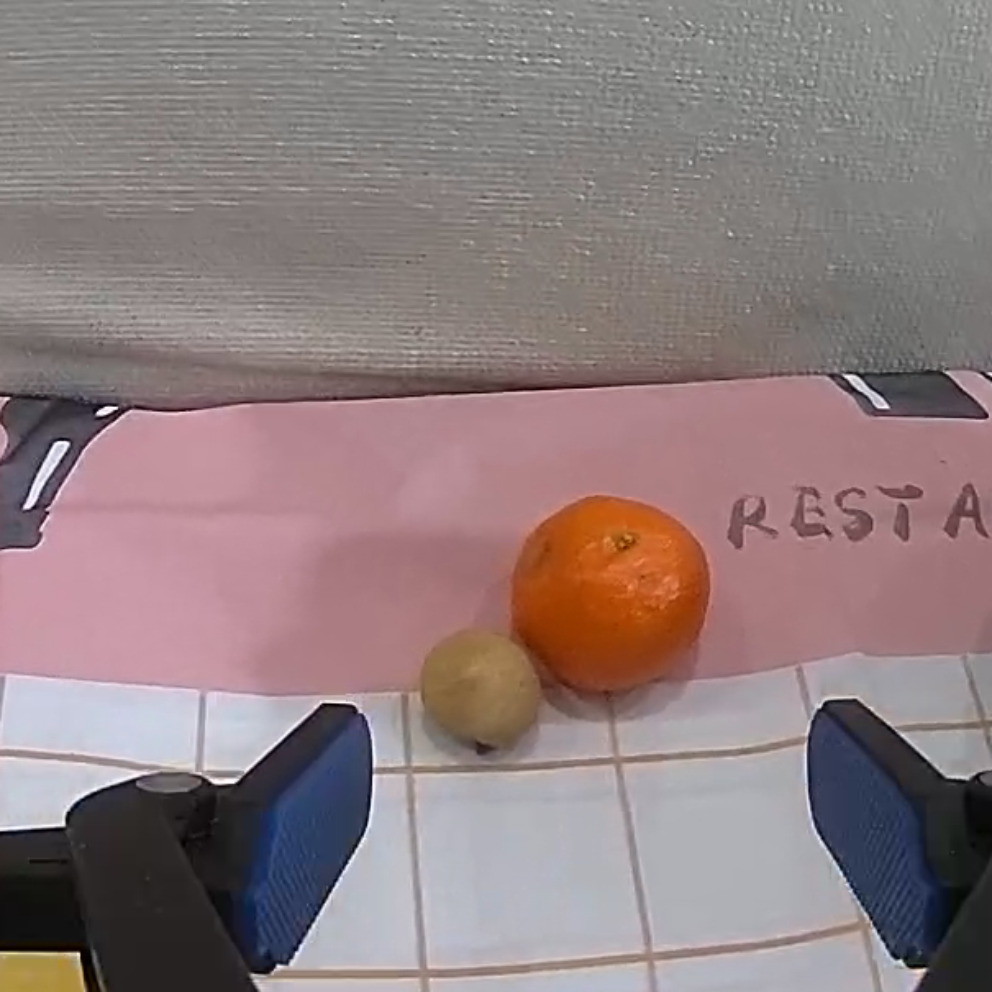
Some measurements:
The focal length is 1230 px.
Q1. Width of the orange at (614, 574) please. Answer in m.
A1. around 0.046m

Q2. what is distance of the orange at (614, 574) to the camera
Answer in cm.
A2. around 27.6cm

